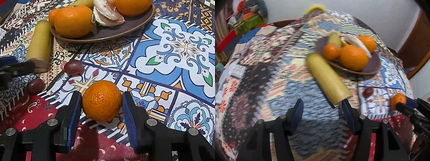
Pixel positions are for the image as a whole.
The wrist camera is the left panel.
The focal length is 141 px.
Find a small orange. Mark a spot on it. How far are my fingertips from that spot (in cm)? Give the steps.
Where the fingertips would meet: at (101, 100), depth ≈ 12.9 cm
Small orange: at (101, 100), depth ≈ 10.8 cm
Ahead = object depth - fingertip depth = 10.8 - 12.9 = -2.1 cm
Right of the fingertips ≈ 0.0 cm
Down from the fingertips ≈ -0.6 cm
Distance = sqrt(ahead^2 + right^2 + down^2) = sqrt((-2.1)^2 + 0.0^2 + (-0.6)^2) = 2.2 cm
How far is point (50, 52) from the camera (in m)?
0.229
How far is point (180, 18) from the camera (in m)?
0.209
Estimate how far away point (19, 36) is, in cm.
28.2
